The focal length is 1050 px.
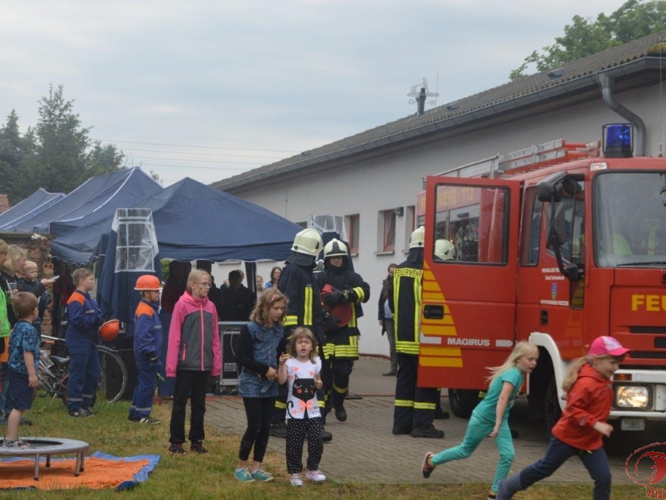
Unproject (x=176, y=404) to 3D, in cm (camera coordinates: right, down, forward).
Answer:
(-143, 141, 959)

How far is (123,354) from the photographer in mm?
13932

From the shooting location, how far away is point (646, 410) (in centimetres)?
901

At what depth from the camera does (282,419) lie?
10.7 m

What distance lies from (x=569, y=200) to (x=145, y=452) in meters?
4.55

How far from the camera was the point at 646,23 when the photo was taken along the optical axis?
45629 mm

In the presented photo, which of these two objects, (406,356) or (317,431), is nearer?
(317,431)

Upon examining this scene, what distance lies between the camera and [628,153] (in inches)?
392

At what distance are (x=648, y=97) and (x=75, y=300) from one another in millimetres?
8934

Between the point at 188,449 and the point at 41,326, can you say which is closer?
the point at 188,449

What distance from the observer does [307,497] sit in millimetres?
7811

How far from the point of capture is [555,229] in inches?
374

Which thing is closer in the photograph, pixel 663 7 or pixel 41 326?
pixel 41 326

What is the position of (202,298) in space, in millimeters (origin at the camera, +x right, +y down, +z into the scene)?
(-1213, 450, 9753)

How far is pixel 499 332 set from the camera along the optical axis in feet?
35.7

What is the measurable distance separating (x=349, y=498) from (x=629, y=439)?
16.0ft

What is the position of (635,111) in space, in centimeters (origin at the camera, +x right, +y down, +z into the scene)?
(464, -213, 1607)

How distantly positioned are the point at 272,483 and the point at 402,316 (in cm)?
320

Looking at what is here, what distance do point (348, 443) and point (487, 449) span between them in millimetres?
1401

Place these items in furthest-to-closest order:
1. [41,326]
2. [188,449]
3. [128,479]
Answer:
1. [41,326]
2. [188,449]
3. [128,479]

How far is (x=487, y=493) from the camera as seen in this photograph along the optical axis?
26.9ft

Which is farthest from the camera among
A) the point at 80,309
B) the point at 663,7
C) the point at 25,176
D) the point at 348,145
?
the point at 25,176

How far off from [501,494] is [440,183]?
4259 millimetres
